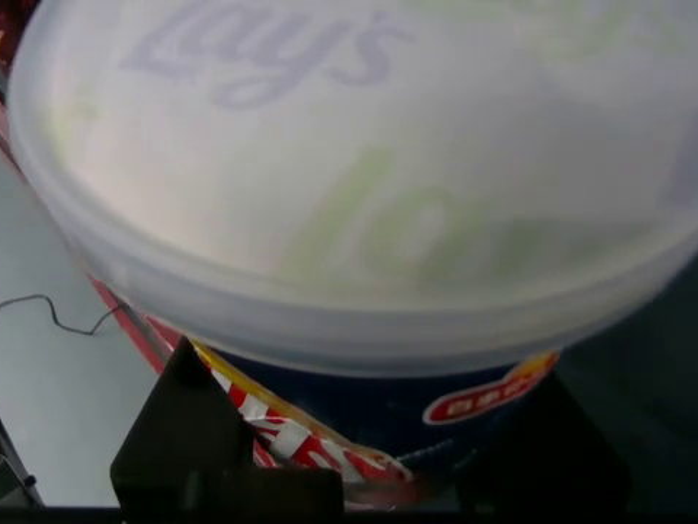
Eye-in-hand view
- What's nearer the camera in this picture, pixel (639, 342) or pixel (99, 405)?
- pixel (639, 342)
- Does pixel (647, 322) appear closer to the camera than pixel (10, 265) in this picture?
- yes
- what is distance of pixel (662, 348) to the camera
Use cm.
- about 26.6 cm
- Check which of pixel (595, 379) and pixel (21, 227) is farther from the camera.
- pixel (21, 227)
